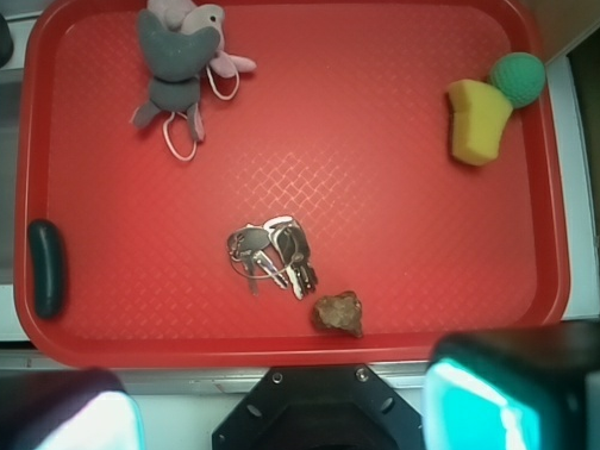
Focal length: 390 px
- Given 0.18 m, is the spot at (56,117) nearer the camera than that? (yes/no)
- no
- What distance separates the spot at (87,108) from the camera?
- Maybe 0.304 m.
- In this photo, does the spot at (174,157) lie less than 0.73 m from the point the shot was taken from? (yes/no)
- yes
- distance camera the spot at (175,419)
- Its depth is about 0.275 m.
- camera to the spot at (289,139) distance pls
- I'd say 0.306 m.
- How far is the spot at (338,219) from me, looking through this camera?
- It's about 0.298 m away.
